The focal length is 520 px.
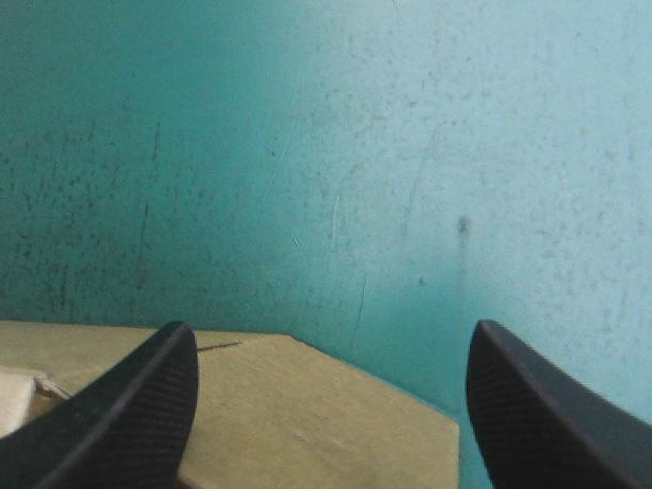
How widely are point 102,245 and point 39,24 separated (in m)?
0.164

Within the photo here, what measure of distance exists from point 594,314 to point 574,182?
2.69 inches

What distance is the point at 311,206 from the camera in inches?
12.02

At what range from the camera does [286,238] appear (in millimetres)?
307

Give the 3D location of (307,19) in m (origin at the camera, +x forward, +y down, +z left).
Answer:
(0.315, -0.137, 0.011)

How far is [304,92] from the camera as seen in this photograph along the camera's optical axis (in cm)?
31.2

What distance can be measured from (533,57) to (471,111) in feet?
0.142

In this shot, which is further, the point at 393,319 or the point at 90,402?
the point at 393,319

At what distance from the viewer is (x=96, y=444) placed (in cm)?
7.5

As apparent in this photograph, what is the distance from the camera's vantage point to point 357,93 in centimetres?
30.4

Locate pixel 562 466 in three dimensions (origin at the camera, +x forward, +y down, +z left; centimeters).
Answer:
(8.0, 3.3, -3.5)

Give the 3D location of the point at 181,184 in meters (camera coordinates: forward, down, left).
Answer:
(0.325, -0.037, 0.090)

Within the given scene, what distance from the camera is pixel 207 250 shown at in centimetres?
31.7

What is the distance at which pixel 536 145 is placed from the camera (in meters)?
0.280

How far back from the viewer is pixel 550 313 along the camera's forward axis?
0.273 meters

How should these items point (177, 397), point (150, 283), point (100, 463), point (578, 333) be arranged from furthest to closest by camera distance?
point (150, 283) > point (578, 333) > point (177, 397) > point (100, 463)

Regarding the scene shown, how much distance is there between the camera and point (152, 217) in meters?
0.327

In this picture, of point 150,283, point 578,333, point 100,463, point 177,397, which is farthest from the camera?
point 150,283

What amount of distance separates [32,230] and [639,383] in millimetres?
364

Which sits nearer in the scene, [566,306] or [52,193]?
[566,306]

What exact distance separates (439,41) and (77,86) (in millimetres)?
236

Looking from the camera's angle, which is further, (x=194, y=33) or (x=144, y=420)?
(x=194, y=33)

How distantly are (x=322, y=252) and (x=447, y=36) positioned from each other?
0.142m
